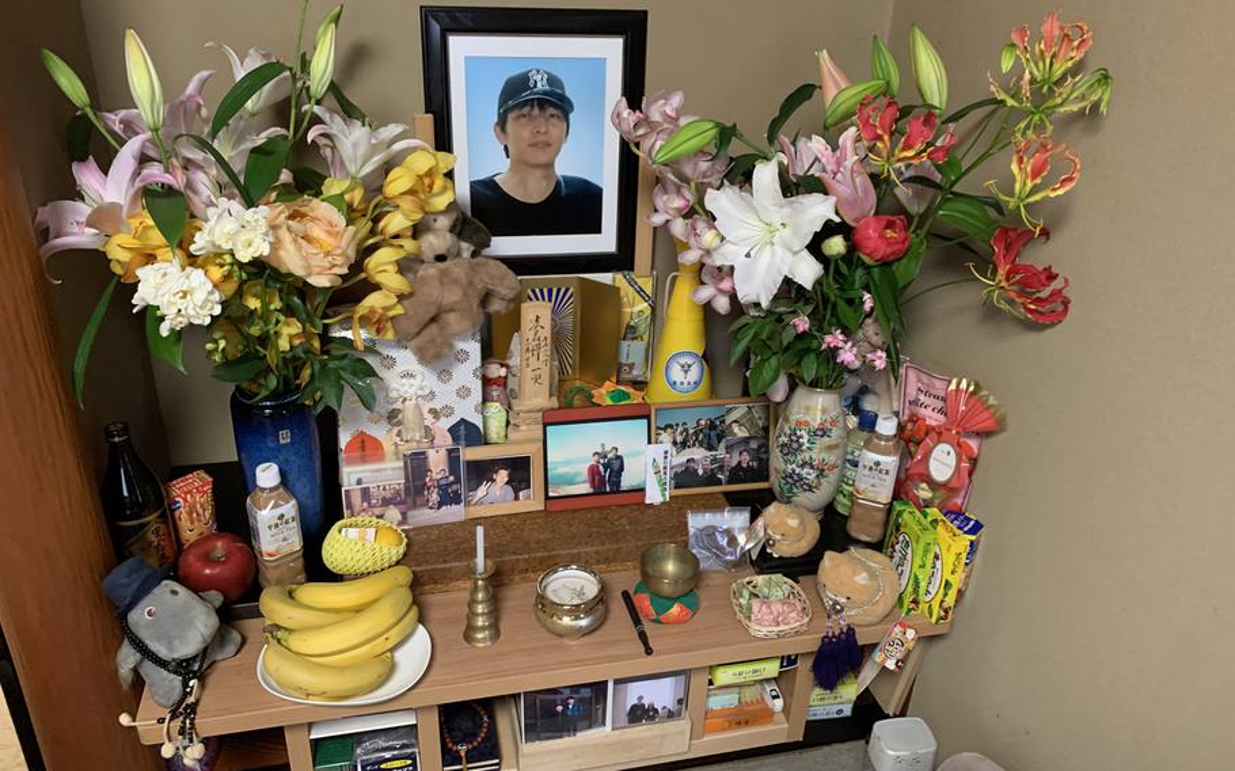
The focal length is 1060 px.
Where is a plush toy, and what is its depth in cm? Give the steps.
Position in the image: (168, 646)
Endpoints: (141, 559), (196, 760)
Apparent size = √((196 - 141)² + (760 - 559)²) = 208 px
Actual size ≈ 25.1 cm
Depth = focal length × actual size / apparent size = 1060 × 25.1 / 208 = 127.9 cm
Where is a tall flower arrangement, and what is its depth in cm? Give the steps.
Position in the image: (869, 200)
Endpoints: (681, 257), (1105, 110)
Apparent size = √((1105 - 681)² + (257 - 110)²) = 449 px
Actual size ≈ 57.5 cm
Depth = focal length × actual size / apparent size = 1060 × 57.5 / 449 = 135.7 cm
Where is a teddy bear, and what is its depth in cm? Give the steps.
Position in the image: (451, 285)
Endpoints: (426, 363), (470, 217)
Apparent size = √((470 - 426)² + (363 - 217)²) = 152 px
Actual size ≈ 20.4 cm
Depth = focal length × actual size / apparent size = 1060 × 20.4 / 152 = 142.3 cm
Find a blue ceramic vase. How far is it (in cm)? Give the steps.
Position in the image: (285, 449)
Endpoints: (238, 388), (325, 534)
Apparent size = √((325 - 238)² + (534 - 388)²) = 170 px
Actual size ≈ 22.6 cm
Depth = focal length × actual size / apparent size = 1060 × 22.6 / 170 = 140.9 cm
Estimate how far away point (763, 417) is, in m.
1.631
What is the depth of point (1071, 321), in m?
1.306
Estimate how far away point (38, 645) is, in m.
1.238
